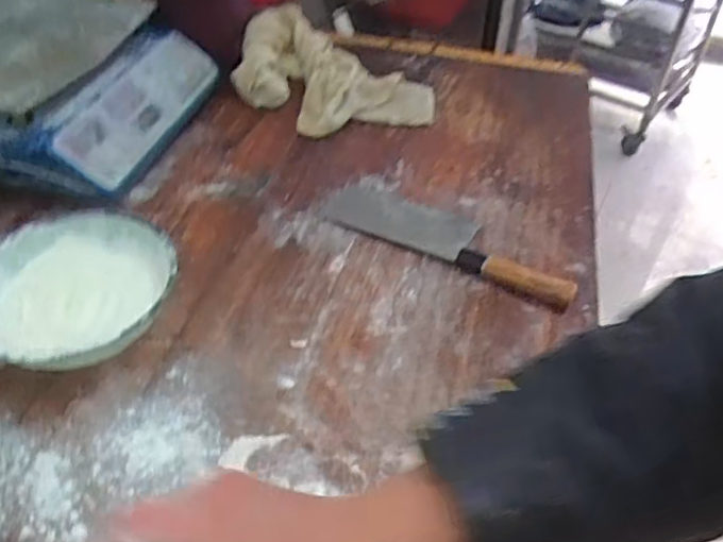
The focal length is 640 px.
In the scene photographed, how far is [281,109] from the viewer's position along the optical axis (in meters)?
0.863

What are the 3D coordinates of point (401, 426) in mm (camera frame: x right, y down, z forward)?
(32, 127, 517)

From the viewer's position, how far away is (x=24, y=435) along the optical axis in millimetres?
499

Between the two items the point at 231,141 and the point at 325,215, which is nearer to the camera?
the point at 325,215

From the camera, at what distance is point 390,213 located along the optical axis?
711mm

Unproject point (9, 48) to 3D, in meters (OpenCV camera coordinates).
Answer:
(-0.416, -0.263, 0.751)

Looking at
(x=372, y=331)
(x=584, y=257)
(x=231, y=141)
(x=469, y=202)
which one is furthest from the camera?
(x=231, y=141)

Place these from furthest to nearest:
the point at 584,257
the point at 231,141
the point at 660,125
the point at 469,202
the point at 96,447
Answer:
the point at 660,125, the point at 231,141, the point at 469,202, the point at 584,257, the point at 96,447

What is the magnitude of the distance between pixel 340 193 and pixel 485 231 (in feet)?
0.562

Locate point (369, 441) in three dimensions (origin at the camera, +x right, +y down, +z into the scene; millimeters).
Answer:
(6, 136, 507)

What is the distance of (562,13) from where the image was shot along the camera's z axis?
2.112 metres

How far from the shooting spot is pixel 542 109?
2.981 ft

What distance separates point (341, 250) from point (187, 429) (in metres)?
0.247

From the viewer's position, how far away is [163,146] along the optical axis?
0.760 meters

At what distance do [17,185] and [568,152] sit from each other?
638mm

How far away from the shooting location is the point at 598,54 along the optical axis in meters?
1.862

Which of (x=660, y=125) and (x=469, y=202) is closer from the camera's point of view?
(x=469, y=202)

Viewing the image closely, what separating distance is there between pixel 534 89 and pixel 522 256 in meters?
0.402

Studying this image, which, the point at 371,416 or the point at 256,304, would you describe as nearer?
the point at 371,416

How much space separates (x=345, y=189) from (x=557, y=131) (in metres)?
0.314

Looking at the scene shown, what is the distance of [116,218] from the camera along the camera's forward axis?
22.80 inches

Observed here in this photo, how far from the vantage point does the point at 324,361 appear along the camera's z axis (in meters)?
0.566

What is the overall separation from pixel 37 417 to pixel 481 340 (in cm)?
38.3
